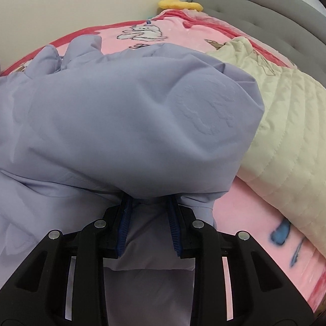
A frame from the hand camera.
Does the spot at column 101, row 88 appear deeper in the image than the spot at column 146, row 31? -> no
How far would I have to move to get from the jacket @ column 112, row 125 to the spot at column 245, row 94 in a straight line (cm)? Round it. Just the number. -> 7
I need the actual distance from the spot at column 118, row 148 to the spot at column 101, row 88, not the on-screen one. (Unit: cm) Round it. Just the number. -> 3
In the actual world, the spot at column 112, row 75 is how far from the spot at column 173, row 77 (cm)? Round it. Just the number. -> 3
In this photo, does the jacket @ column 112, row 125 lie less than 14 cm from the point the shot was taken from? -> yes
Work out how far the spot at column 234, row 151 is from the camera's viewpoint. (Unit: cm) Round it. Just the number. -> 8
